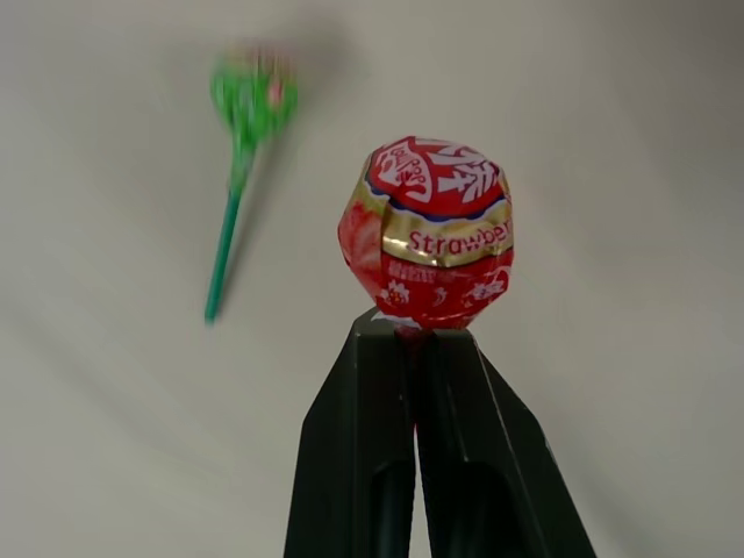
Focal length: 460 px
(1) Does the red-wrapped lollipop at (427, 231) stretch wider than 0.72 in? Return a boolean.
Solution: true
